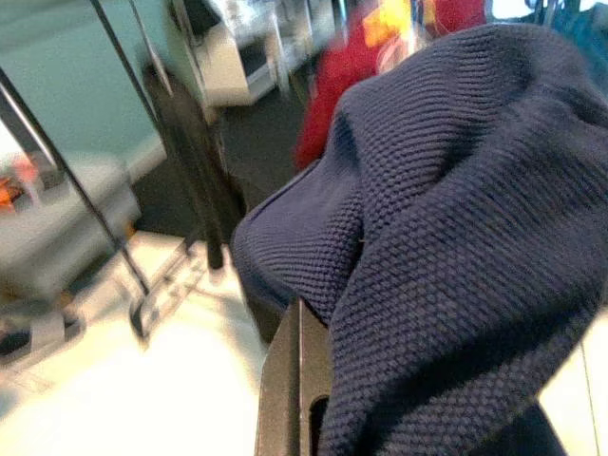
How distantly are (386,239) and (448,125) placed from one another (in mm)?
27

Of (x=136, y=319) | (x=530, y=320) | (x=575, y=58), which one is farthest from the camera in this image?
(x=136, y=319)

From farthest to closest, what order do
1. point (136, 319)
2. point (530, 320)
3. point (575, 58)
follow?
point (136, 319) > point (575, 58) > point (530, 320)

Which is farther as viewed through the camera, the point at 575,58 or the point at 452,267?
the point at 575,58

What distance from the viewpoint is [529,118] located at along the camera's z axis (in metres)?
0.07

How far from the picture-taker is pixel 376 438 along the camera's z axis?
0.201 feet

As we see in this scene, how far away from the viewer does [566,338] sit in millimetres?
63

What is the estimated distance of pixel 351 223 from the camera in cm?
7.9

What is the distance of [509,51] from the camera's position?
0.275ft

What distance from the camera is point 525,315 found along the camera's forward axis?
0.06 meters

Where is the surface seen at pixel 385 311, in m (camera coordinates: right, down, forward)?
(0.013, 0.014, 0.063)

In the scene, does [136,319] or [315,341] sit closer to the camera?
[315,341]

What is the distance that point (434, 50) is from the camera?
0.09m

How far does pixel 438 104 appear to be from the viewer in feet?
0.25

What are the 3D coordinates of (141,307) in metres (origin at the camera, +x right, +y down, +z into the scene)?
(-0.472, 0.241, 1.120)

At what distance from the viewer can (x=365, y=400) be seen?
6.1 centimetres

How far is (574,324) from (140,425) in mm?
1155

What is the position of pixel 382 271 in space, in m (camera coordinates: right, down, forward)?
(0.013, 0.008, 0.065)

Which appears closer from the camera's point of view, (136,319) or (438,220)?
(438,220)

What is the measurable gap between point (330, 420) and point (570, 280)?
4.5 centimetres

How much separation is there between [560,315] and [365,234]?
0.04 metres

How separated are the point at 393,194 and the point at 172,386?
3.776ft
